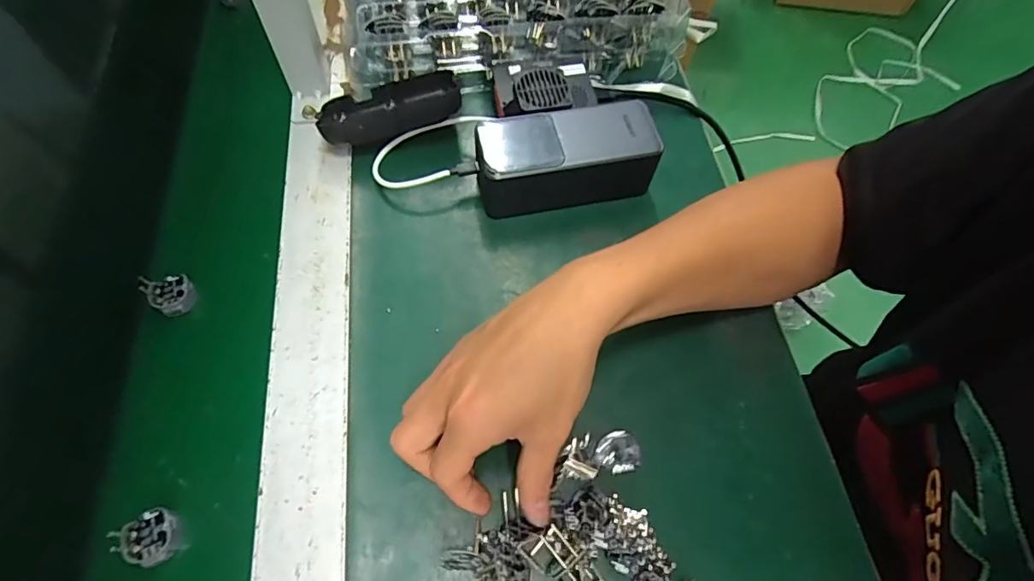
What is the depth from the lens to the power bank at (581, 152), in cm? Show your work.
Edge pixels: (476, 177), (664, 146)
Real size parallel to the image plane ~ 14.2 cm
Size in pixels = sqrt((664 - 476)**2 + (177 - 146)**2) = 191 px
Focal length ~ 520 px
Distance = focal length * real size / size in pixels = 520 * 14.2 / 191 = 38.7 cm
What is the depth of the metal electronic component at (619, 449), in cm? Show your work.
Edge pixels: (592, 453), (641, 453)
Real size parallel to the image plane ~ 3.0 cm
Size in pixels = 641 - 592 = 49 px
Distance = focal length * real size / size in pixels = 520 * 3.0 / 49 = 31.8 cm
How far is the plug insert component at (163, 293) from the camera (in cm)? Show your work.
Edge pixels: (138, 289), (196, 289)
Real size parallel to the image plane ~ 4.0 cm
Size in pixels = 196 - 138 = 58 px
Distance = focal length * real size / size in pixels = 520 * 4.0 / 58 = 35.9 cm
